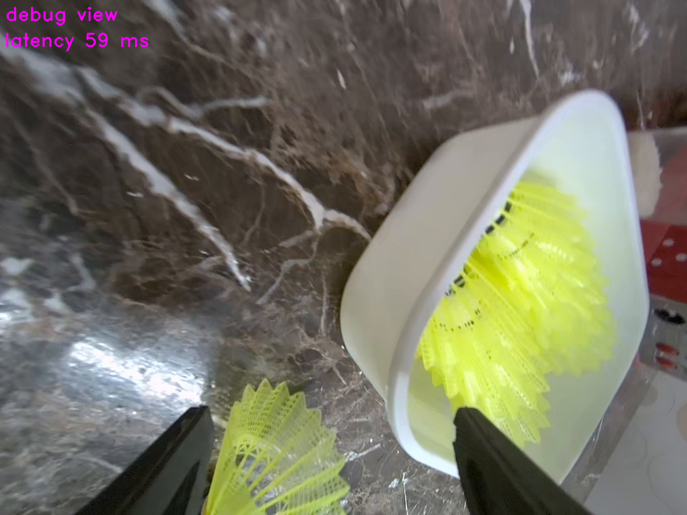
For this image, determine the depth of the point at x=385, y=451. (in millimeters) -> approx. 218 mm
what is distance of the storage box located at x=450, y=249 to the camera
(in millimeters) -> approx. 102 mm
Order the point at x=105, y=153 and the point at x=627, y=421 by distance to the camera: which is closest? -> the point at x=105, y=153
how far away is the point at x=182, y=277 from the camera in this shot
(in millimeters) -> approx. 116 mm
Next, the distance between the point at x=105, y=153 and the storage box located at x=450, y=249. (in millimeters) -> approx. 122 mm
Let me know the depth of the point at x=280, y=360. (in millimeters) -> approx. 151 mm
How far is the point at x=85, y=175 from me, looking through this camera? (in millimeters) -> approx. 93 mm
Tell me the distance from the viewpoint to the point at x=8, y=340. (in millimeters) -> approx. 93 mm
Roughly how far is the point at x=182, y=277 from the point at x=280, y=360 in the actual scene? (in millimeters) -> approx. 64 mm
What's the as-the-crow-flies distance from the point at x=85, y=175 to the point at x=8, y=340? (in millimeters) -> approx. 59 mm
